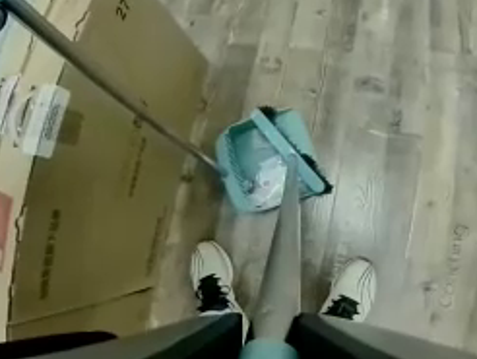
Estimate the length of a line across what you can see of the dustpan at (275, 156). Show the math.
Physical size ≈ 23.1 cm
Edges: (224, 172), (311, 145)
Size in the image = sqrt((311 - 224)^2 + (172 - 145)^2) = 91 px
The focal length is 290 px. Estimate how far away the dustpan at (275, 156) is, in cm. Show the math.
Depth = focal length * physical size / size in the image = 290 * 23.1 / 91 = 73.6 cm
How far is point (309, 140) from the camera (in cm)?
74.3
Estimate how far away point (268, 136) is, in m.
0.727
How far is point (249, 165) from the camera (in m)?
0.754
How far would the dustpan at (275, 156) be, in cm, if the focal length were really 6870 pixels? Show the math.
Depth = focal length * physical size / size in the image = 6870 * 23.1 / 91 = 1743.9 cm
